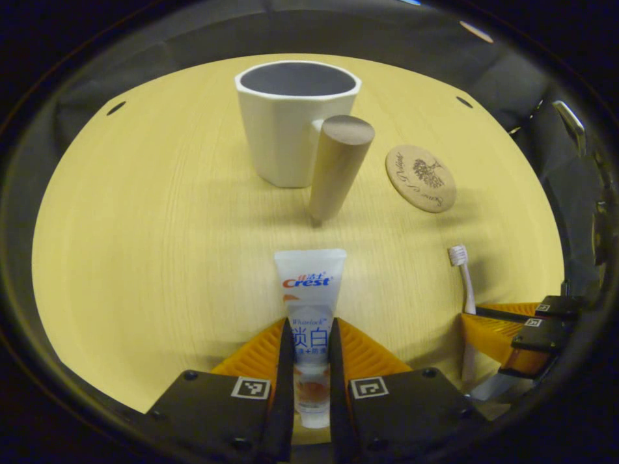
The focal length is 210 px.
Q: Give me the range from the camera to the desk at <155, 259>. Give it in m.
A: Around 0.153 metres.
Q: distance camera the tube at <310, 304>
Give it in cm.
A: Around 14.0 centimetres.
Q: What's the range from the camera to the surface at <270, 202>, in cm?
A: Around 18.2 centimetres.
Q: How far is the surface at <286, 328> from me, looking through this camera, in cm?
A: Around 12.6 centimetres.
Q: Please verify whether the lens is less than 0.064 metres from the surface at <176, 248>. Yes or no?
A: No.
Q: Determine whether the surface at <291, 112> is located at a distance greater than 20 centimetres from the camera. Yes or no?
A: No.
